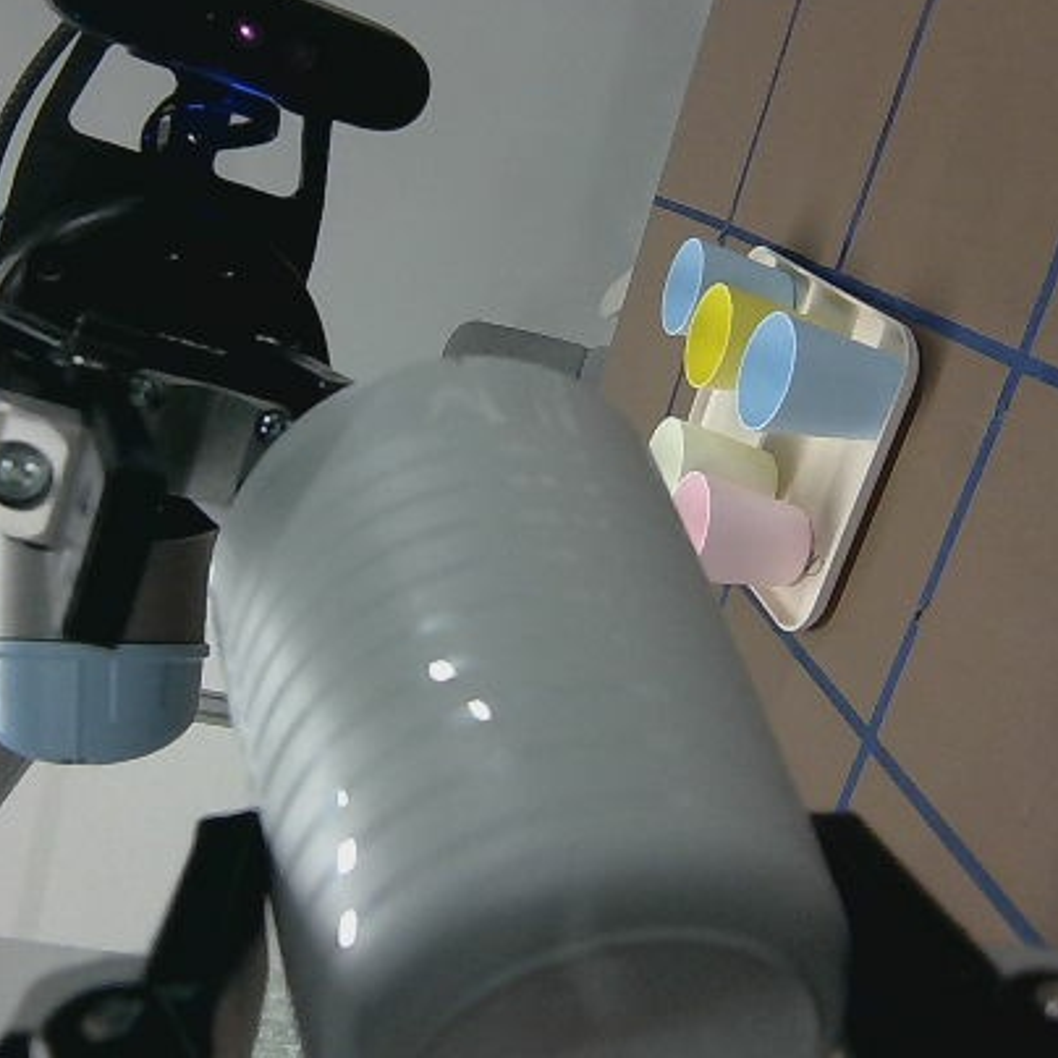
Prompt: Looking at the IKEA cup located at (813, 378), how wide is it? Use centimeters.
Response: 6.3 centimetres

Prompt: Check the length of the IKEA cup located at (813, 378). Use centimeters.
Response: 9.8 centimetres

